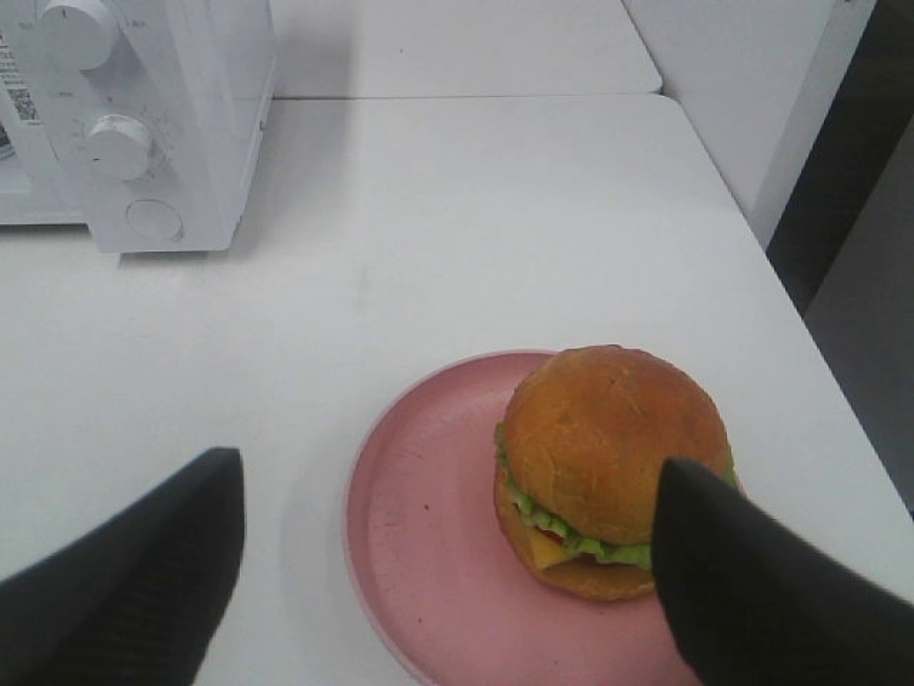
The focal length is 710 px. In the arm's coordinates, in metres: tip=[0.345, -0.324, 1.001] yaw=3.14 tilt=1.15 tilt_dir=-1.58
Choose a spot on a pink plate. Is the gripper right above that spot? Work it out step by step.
Pink plate: pixel (427, 543)
Spot straight below the gripper: below the picture
Offset right in the picture ≈ -0.007 m
Offset up in the picture ≈ 0.115 m
Picture right, in the arm's axes = (cos(yaw), sin(yaw)) = (cos(3.14), sin(3.14)) = (-1.000, 0.002)
Picture up, in the arm's axes = (-sin(yaw), cos(yaw)) = (-0.002, -1.000)
Move = offset right × picture right + offset up × picture up = -0.007 × (-1.000, 0.002) + 0.115 × (-0.002, -1.000) = (0.007, -0.115) m
New position = tip + move = (0.345, -0.324) + (0.007, -0.115) = (0.352, -0.439) m
Length of the move = √(0.007² + (-0.115)²) = 0.115 m
Lined up (within 0.02 m)? 0.115 ≥ 0.02, so no
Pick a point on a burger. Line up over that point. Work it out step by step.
Burger: pixel (607, 459)
Spot straight below the gripper: below the picture
Offset right in the picture ≈ 0.069 m
Offset up in the picture ≈ 0.107 m
Picture right, in the arm's axes = (cos(yaw), sin(yaw)) = (cos(3.14), sin(3.14)) = (-1.000, 0.002)
Picture up, in the arm's axes = (-sin(yaw), cos(yaw)) = (-0.002, -1.000)
Move = offset right × picture right + offset up × picture up = 0.069 × (-1.000, 0.002) + 0.107 × (-0.002, -1.000) = (-0.069, -0.107) m
New position = tip + move = (0.345, -0.324) + (-0.069, -0.107) = (0.276, -0.431) m
Length of the move = √((-0.069)² + (-0.107)²) = 0.127 m
Lined up to begin with (within 0.02 m)? 0.127 ≥ 0.02, so no
